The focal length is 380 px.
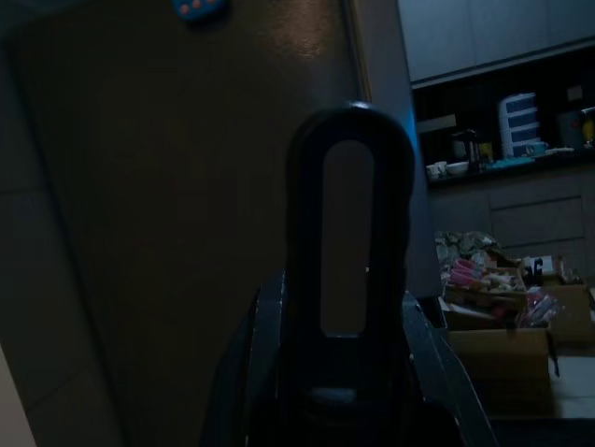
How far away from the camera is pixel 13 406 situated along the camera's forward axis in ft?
1.586

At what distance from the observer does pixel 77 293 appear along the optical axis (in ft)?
1.896

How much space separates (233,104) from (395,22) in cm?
22.0

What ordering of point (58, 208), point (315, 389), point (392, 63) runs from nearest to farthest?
point (315, 389) → point (392, 63) → point (58, 208)

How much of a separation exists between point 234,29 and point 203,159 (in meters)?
0.169

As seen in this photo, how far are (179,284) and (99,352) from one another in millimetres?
183

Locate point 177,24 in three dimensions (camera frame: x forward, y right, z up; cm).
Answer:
(48.7, -15.5, 25.6)

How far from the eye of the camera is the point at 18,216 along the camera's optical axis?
514mm

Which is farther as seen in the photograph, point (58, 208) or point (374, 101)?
point (58, 208)

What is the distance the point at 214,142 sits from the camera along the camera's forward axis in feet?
1.660

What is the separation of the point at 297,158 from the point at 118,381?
654 mm

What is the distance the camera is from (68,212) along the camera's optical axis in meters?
0.564

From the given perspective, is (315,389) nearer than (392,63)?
Yes

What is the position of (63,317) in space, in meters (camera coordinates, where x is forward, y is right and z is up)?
(0.550, -0.340, -0.137)

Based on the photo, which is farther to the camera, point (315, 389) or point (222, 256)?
point (222, 256)

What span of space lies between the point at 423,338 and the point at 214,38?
19.64 inches

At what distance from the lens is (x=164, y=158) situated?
0.525m

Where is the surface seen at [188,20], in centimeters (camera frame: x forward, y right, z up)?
(48.3, -13.9, 26.0)

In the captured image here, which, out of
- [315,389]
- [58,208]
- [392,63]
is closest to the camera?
[315,389]

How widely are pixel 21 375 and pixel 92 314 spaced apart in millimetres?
119

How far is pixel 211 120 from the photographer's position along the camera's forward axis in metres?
0.501

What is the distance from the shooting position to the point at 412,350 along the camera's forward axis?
0.237 feet

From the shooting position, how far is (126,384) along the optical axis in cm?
59.6
